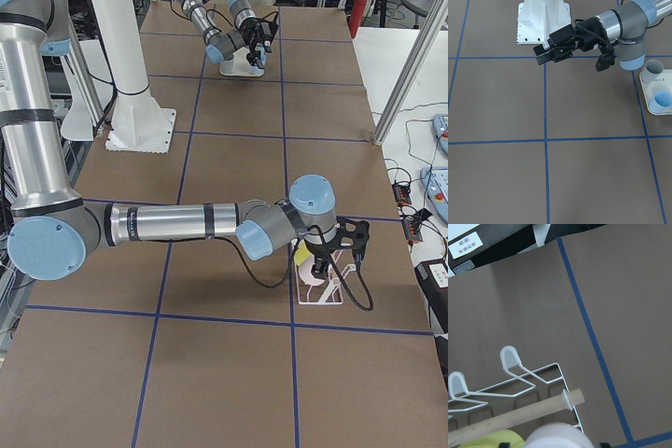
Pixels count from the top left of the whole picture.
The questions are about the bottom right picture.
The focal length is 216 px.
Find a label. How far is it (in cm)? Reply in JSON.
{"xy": [464, 246], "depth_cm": 53.3}
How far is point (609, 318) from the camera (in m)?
0.388
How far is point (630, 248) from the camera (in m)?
0.419
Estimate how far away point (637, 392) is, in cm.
34.7
